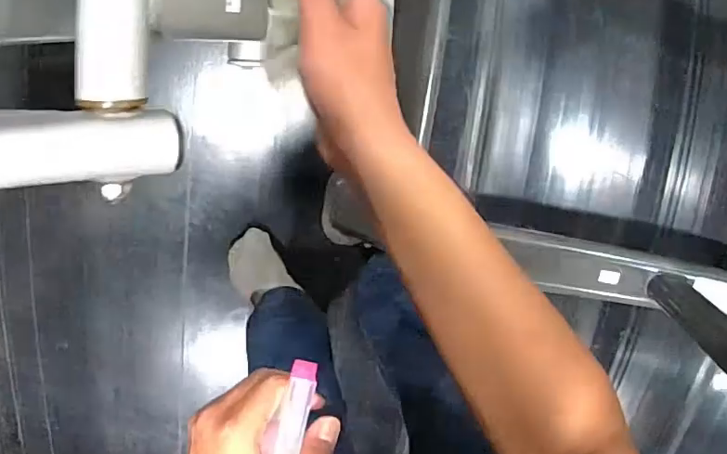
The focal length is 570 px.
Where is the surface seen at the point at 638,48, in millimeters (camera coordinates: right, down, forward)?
(595, -371, 1063)

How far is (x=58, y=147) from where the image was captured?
235mm

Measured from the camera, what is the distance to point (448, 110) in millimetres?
1039

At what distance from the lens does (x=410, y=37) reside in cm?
88.1

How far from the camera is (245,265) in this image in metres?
1.04

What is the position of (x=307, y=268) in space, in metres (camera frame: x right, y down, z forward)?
(-0.109, 0.081, 1.112)

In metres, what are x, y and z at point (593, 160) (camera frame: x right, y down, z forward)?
(0.482, -0.139, 1.112)

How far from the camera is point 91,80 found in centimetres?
24.7

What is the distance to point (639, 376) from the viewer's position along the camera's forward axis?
52.27 inches

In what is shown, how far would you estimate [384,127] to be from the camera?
30.2 cm

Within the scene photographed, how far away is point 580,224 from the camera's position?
115.5 centimetres

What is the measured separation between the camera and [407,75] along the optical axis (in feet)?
2.92
